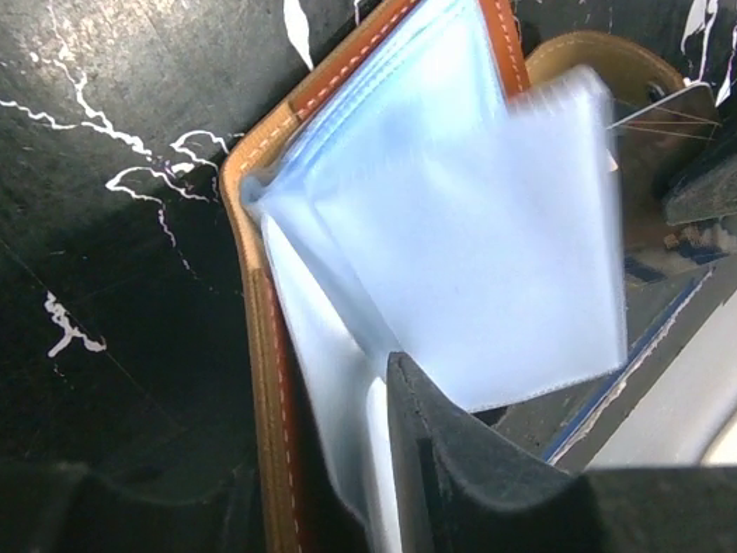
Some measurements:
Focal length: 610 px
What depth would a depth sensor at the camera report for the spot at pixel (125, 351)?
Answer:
The photo places the spot at pixel (125, 351) at a depth of 11.6 centimetres.
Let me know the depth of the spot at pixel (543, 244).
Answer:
The distance from the camera to the spot at pixel (543, 244) comes out to 12.8 centimetres.
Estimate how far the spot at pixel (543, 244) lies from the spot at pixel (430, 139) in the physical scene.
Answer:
Going straight from the spot at pixel (430, 139) to the spot at pixel (543, 244) covers 3.3 centimetres.
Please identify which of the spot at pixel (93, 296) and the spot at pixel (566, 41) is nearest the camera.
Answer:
Measured from the camera, the closer of the spot at pixel (93, 296) and the spot at pixel (566, 41) is the spot at pixel (93, 296).
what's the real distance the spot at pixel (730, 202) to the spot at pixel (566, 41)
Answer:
A string stretched from the spot at pixel (730, 202) to the spot at pixel (566, 41) would measure 6.0 centimetres.
